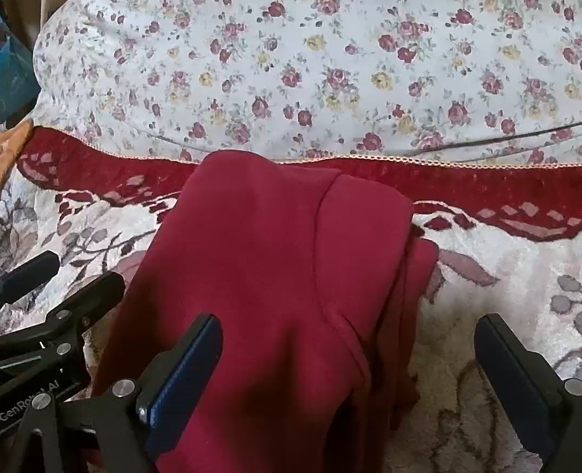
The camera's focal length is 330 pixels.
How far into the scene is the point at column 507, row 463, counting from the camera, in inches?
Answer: Maybe 5.0 inches.
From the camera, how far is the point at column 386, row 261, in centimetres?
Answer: Maybe 19.0 centimetres.
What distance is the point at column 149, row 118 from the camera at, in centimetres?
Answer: Maybe 50.4 centimetres.
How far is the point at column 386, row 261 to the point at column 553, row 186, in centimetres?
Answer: approx 29.4 centimetres
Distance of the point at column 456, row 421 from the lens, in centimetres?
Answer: About 15.4 centimetres from the camera.
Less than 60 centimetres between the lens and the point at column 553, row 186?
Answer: yes
